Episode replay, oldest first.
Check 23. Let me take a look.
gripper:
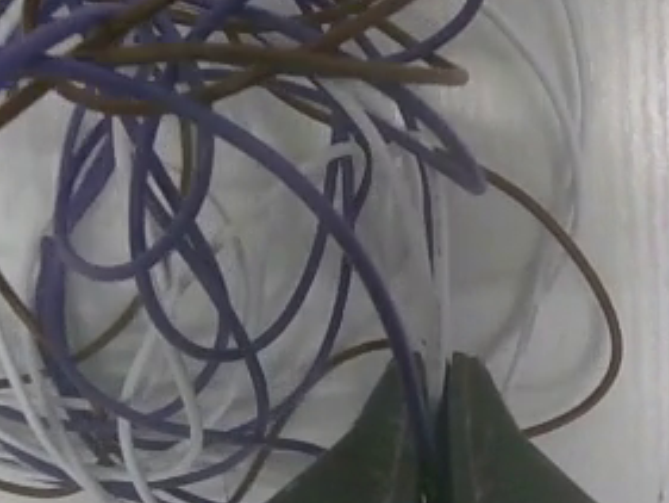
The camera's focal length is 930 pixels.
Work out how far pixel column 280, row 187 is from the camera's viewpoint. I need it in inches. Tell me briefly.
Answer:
It's roughly 6.5 inches from the lens.
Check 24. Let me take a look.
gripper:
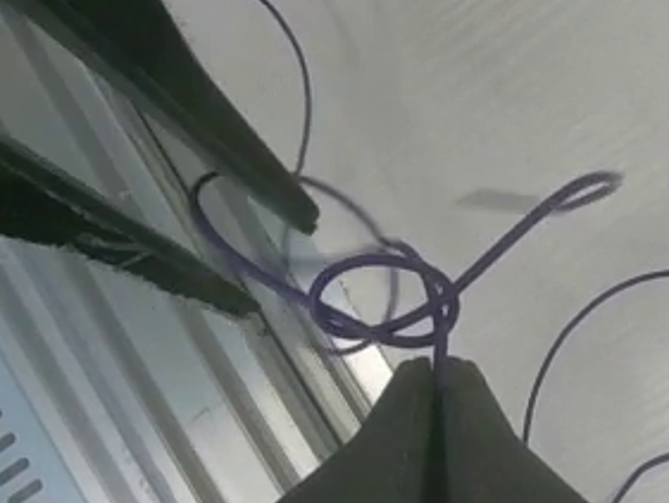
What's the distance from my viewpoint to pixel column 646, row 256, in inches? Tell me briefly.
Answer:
11.5 inches or so.
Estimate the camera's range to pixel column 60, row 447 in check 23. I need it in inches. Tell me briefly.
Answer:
Pixel column 60, row 447 in check 23 sits about 7.2 inches away.
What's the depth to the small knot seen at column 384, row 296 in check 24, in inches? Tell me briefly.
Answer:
Its depth is about 12.7 inches.
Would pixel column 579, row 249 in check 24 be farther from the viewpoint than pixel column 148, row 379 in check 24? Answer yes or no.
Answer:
no
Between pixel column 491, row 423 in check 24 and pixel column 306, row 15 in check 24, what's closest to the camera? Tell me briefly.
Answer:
pixel column 491, row 423 in check 24
